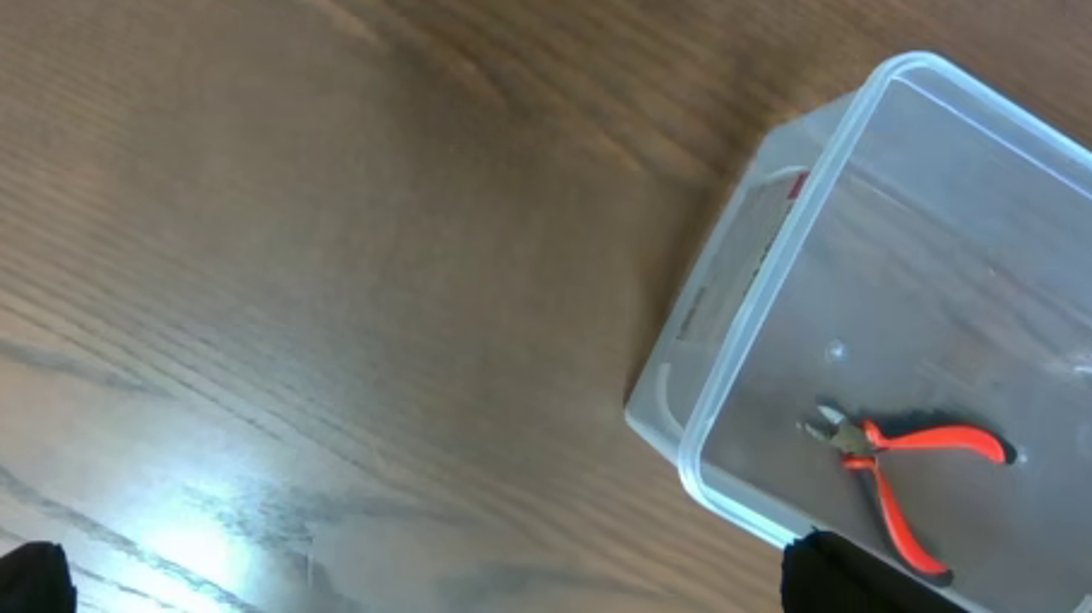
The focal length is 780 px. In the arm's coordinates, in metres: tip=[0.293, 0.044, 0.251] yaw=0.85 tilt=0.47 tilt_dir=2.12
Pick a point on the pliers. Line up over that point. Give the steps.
Pliers: pixel (852, 438)
Spot straight below the gripper: (364, 366)
Gap right in the picture ≈ 0.241 m
Gap up in the picture ≈ -0.036 m
Picture right, in the arm's axes = (cos(yaw), sin(yaw)) = (cos(0.85), sin(0.85)) = (0.660, 0.751)
Picture up, in the arm's axes = (-sin(yaw), cos(yaw)) = (-0.751, 0.660)
Move = gap right · picture right + gap up · picture up = 0.241 · (0.660, 0.751) + (-0.036) · (-0.751, 0.660) = (0.186, 0.157) m
Target = tip + move = (0.293, 0.044) + (0.186, 0.157) = (0.479, 0.201) m
Distance to move = √(0.186² + 0.157²) = 0.243 m
Lined up before the move (within 0.02 m)? 0.243 ≥ 0.02, so no
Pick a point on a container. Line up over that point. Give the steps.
Container: pixel (944, 270)
Spot straight below the gripper: (364, 366)
Gap right in the picture ≈ 0.288 m
Gap up in the picture ≈ 0.048 m
Picture right, in the arm's axes = (cos(yaw), sin(yaw)) = (cos(0.85), sin(0.85)) = (0.660, 0.751)
Picture up, in the arm's axes = (-sin(yaw), cos(yaw)) = (-0.751, 0.660)
Move = gap right · picture right + gap up · picture up = 0.288 · (0.660, 0.751) + 0.048 · (-0.751, 0.660) = (0.154, 0.248) m
Target = tip + move = (0.293, 0.044) + (0.154, 0.248) = (0.447, 0.292) m
Distance to move = √(0.154² + 0.248²) = 0.292 m
Lined up before the move (within 0.02 m)? 0.292 ≥ 0.02, so no
